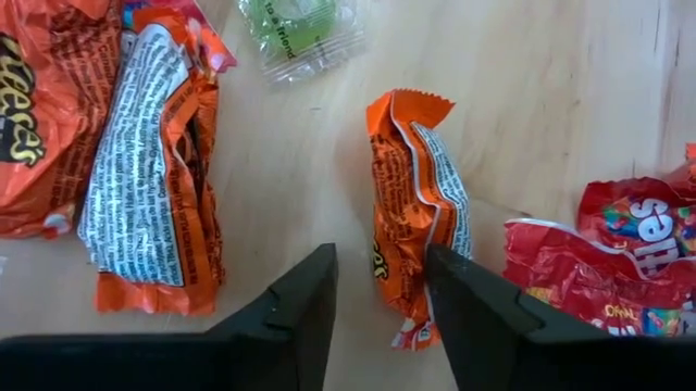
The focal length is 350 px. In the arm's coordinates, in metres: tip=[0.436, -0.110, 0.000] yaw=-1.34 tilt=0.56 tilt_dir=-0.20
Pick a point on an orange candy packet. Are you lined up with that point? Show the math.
Orange candy packet: pixel (419, 250)
Where the gripper would land: (383, 260)
Gap right in the picture ≈ 0.007 m
Gap up in the picture ≈ 0.003 m
Picture right, in the arm's axes = (cos(yaw), sin(yaw)) = (cos(-1.34), sin(-1.34)) = (0.229, -0.973)
Picture up, in the arm's axes = (-sin(yaw), cos(yaw)) = (0.973, 0.229)
Move = gap right × picture right + gap up × picture up = 0.007 × (0.229, -0.973) + 0.003 × (0.973, 0.229) = (0.005, -0.006) m
New position = tip + move = (0.436, -0.110) + (0.005, -0.006) = (0.441, -0.116) m
Distance to move = √(0.005² + (-0.006)²) = 0.008 m
Lined up (within 0.02 m)? 0.008 < 0.02, so yes
